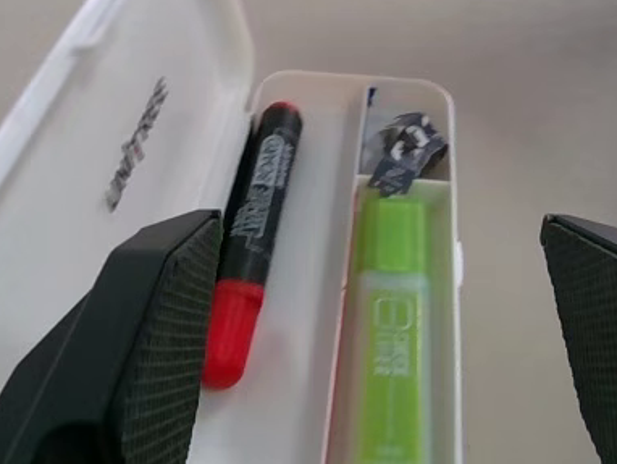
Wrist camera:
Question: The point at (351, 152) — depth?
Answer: 0.273 metres or so.

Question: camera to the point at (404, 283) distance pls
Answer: Approximately 0.217 metres.

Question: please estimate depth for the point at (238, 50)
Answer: 0.279 metres, roughly.

